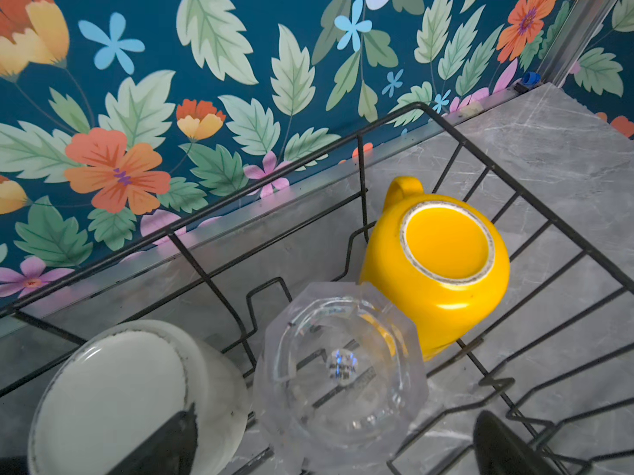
(1) Which half of the photo could you skip when looking for the pale mug located at <116, 405>, right or left? Format: JSON
Solution: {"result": "right"}
(2) After rotating the picture half a turn, is the pale mug located at <116, 405> on the left or right of the yellow mug located at <445, 265>? Format: JSON
Solution: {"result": "right"}
(3) Relative to the yellow mug located at <445, 265>, is steering to the right a move toward or away from it? Format: JSON
Solution: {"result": "toward"}
